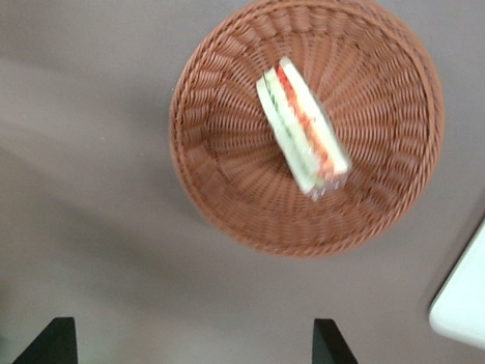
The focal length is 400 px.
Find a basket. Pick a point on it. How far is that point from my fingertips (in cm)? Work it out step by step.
Where the fingertips would meet: at (197, 324), depth ≈ 16.3 cm
Basket: at (216, 137), depth ≈ 49.3 cm
Ahead = object depth - fingertip depth = 49.3 - 16.3 = 33.0 cm
Right of the fingertips ≈ -0.2 cm
Down from the fingertips ≈ -12.3 cm
Straight-line distance = √(ahead² + right² + down²) = √(33.0² + (-0.2)² + (-12.3)²) = 35.2 cm
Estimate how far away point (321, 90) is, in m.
0.451
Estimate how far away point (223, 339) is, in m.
0.609
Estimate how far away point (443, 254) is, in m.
0.529
